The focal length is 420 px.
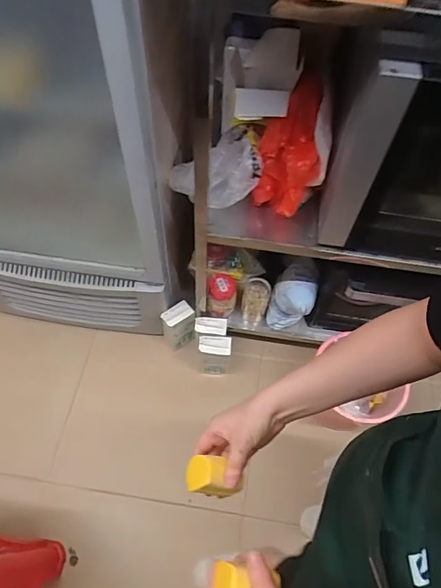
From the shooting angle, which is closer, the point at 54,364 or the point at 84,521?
the point at 84,521

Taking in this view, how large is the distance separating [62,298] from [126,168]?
0.593 meters

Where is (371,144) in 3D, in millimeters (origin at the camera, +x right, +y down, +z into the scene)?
(261, -259, 735)

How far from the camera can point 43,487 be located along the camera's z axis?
51.89 inches

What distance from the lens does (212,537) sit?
4.231 ft

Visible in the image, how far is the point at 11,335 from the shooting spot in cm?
154.1

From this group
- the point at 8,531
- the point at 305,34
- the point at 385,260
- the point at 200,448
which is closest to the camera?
the point at 200,448

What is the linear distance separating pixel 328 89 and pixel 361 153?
159 mm

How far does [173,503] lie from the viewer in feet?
4.359

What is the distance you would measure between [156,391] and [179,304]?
31.7cm

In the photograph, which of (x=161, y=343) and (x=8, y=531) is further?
(x=161, y=343)

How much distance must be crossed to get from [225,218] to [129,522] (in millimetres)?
963

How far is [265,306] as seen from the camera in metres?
1.416

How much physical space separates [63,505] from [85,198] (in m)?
0.915

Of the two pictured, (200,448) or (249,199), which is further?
(249,199)

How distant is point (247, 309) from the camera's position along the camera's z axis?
142.8cm

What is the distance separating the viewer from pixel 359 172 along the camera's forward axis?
0.803 m

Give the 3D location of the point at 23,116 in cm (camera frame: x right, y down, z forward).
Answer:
(-42.6, -38.3, 91.9)

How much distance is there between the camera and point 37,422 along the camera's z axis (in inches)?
56.68

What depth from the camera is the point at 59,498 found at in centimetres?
129.4

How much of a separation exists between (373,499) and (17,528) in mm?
1138

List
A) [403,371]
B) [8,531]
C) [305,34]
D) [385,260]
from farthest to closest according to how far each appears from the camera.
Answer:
[8,531] > [385,260] > [305,34] > [403,371]

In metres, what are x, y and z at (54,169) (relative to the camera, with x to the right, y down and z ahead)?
(-0.402, -0.301, 1.026)
